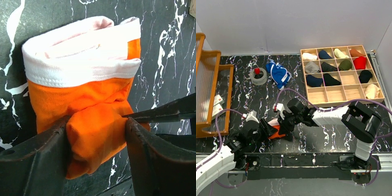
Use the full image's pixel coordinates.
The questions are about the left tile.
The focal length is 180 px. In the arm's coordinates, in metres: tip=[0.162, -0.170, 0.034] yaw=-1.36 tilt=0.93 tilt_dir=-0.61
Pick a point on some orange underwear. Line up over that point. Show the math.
Orange underwear: at (81, 94)
Going straight down, the gripper lands at: (79, 113)
Offset right in the image ~ -0.016 m
Offset up in the image ~ 0.026 m
Image right, in the arm's axes = (cos(yaw), sin(yaw)) = (cos(-1.36), sin(-1.36)) = (0.209, -0.978)
Image up, in the arm's axes = (-sin(yaw), cos(yaw)) = (0.978, 0.209)
Move = offset right * image right + offset up * image up = -0.016 * (0.209, -0.978) + 0.026 * (0.978, 0.209) = (0.022, 0.021) m
Target = tip + move = (0.162, -0.170) + (0.022, 0.021) = (0.184, -0.149) m
Distance to move = sqrt(0.022**2 + 0.021**2) = 0.030 m
Lined up to begin with (within 0.02 m)? 0.030 >= 0.02, so no
